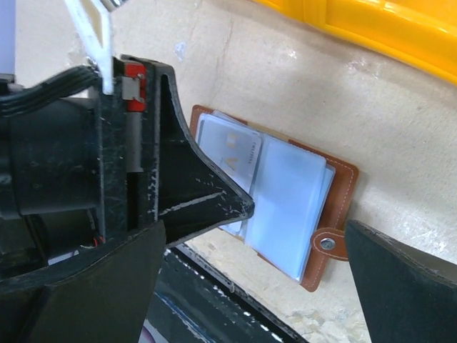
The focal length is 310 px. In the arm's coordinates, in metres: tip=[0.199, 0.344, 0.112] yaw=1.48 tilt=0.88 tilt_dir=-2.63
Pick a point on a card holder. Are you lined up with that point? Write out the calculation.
Card holder: at (330, 250)
Spot straight below the gripper: (317, 202)
Gap right in the picture ≈ 0.012 m
Gap up in the picture ≈ -0.029 m
Picture right, in the arm's axes = (cos(yaw), sin(yaw)) = (cos(1.48), sin(1.48)) = (0.091, 0.996)
Picture up, in the arm's axes = (-sin(yaw), cos(yaw)) = (-0.996, 0.091)
Move = gap right × picture right + gap up × picture up = 0.012 × (0.091, 0.996) + (-0.029) × (-0.996, 0.091) = (0.030, 0.009) m
New position = tip + move = (0.199, 0.344) + (0.030, 0.009) = (0.229, 0.353) m
Distance to move = √(0.030² + 0.009²) = 0.031 m
Lined up (within 0.02 m)? 0.031 ≥ 0.02, so no
